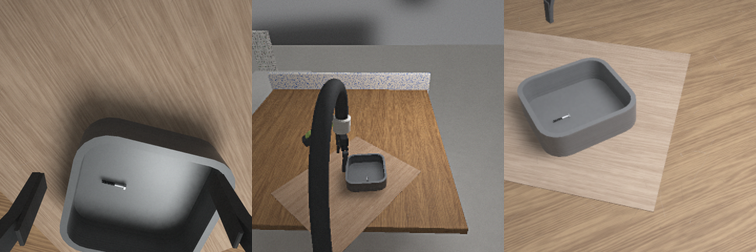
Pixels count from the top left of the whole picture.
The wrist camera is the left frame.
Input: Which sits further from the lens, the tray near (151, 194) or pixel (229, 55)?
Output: The tray near (151, 194)
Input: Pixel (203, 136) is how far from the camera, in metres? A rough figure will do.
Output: Approx. 0.25 metres
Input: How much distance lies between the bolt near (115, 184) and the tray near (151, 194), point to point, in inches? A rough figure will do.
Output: Approx. 2 inches
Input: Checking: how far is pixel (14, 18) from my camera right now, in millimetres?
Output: Approx. 204 millimetres
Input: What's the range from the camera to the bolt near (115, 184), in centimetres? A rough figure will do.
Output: Approx. 27 centimetres
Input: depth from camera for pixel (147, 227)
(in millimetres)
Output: Approx. 300 millimetres
